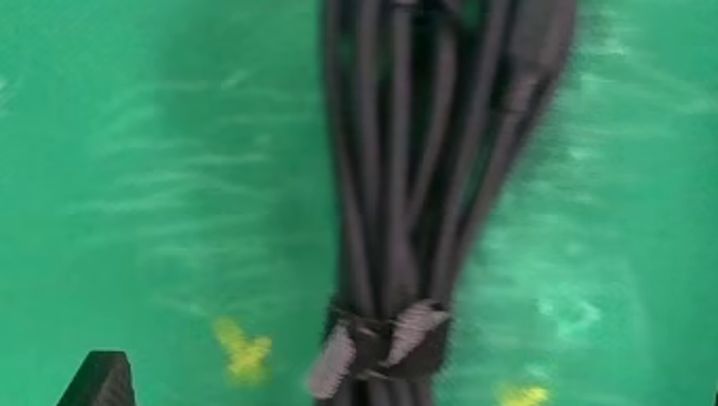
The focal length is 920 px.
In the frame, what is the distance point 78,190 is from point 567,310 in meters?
0.120

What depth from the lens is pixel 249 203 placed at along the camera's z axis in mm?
221

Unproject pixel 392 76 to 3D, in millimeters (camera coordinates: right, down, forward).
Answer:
(7, -25, 188)

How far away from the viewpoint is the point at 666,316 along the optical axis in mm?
215

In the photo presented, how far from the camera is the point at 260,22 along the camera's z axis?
216mm

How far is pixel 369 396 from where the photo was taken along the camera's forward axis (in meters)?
0.198

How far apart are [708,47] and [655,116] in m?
0.018

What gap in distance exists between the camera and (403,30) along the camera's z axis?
18.6 cm

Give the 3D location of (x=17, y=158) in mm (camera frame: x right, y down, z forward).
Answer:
(-81, -10, 222)

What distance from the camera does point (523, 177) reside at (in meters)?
0.215

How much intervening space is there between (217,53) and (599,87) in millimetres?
87

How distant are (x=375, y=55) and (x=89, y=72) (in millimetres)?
73

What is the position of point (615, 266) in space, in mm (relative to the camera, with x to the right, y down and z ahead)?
(61, 15, 215)

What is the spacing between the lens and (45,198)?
223 millimetres

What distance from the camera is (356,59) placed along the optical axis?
18.6 cm

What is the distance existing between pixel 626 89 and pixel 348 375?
3.55 inches

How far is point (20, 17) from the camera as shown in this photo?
0.219m

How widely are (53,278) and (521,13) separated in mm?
126
